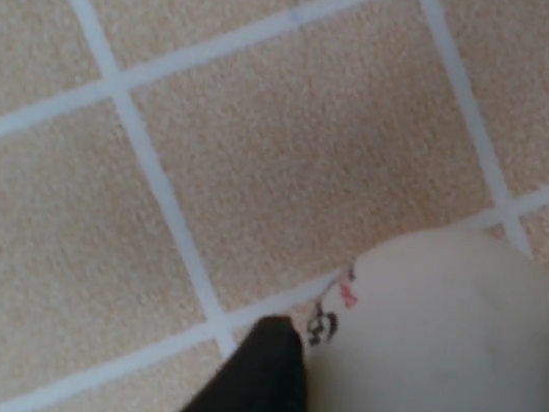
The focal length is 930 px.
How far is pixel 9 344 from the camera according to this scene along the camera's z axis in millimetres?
147

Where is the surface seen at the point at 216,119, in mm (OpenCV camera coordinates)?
(-8, -13, 140)

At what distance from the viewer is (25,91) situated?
0.463 feet

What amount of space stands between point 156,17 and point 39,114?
0.071 ft

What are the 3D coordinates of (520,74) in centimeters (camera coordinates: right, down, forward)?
(3.7, -2.0, 13.6)

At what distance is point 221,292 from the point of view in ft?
0.472

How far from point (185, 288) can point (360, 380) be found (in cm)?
4.2

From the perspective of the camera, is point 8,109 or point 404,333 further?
point 8,109

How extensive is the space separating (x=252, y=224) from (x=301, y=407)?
0.038m

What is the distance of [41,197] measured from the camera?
0.143 meters

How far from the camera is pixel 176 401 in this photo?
147 mm

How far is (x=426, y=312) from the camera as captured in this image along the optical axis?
0.109m

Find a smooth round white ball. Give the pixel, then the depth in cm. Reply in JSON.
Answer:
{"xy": [444, 397], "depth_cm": 10.5}

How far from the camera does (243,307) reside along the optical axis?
144 mm

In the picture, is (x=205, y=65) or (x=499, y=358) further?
(x=205, y=65)

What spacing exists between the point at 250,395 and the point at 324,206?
0.049 metres

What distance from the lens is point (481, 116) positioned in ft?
0.452
